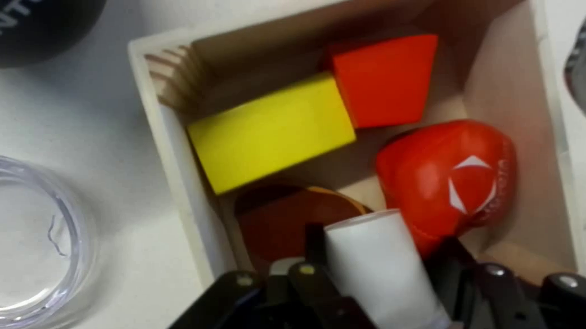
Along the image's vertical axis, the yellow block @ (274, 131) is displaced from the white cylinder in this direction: up.
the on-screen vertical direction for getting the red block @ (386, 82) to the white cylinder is down
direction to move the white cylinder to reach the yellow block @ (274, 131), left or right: left
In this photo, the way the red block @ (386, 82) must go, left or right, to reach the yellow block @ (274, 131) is left.
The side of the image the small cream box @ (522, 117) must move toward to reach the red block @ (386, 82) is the left.
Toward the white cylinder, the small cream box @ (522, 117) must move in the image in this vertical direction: down.
